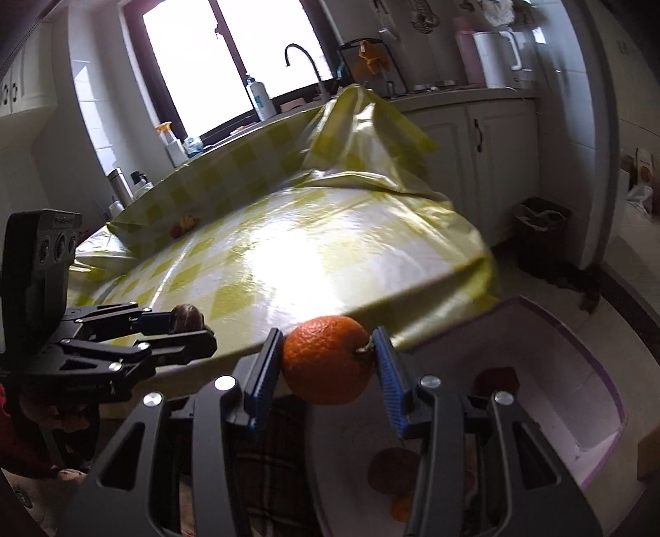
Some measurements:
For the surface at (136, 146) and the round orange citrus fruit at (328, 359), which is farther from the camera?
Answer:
the surface at (136, 146)
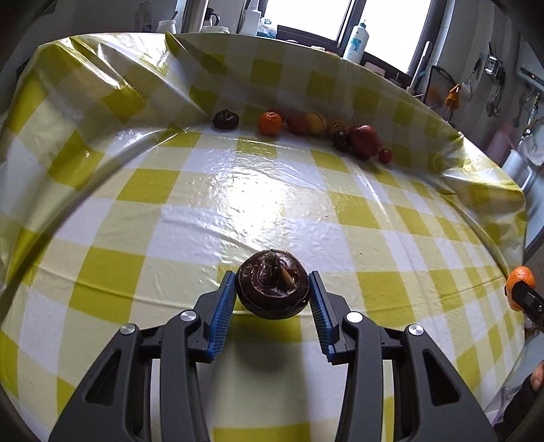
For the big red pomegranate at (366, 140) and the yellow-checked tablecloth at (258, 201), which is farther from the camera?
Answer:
the big red pomegranate
